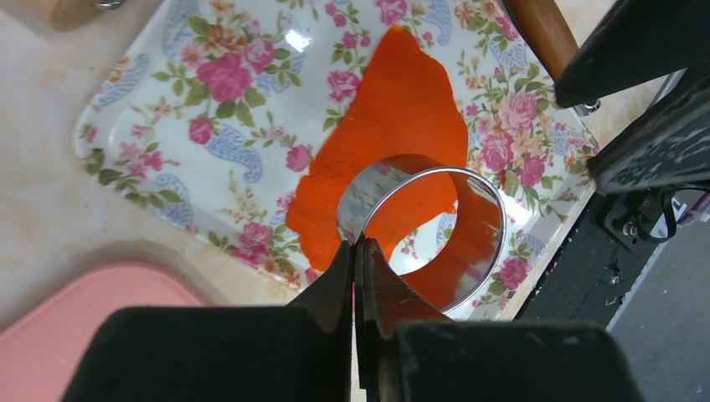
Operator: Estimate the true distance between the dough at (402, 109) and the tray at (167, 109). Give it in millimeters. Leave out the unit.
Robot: 132
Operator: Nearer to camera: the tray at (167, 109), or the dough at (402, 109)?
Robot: tray
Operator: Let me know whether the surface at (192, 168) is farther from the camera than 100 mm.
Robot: Yes.
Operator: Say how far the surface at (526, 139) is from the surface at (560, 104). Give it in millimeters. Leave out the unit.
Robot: 145
